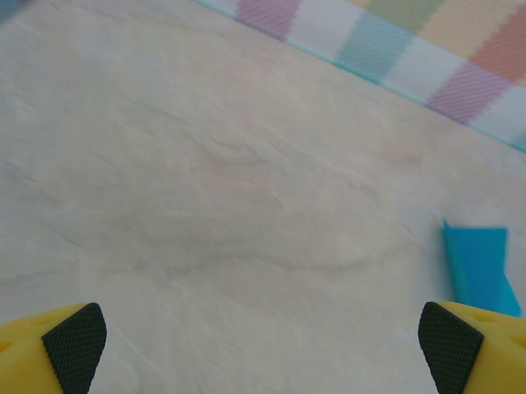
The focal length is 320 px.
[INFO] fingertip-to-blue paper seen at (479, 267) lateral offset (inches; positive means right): 9
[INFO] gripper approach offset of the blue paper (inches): 8
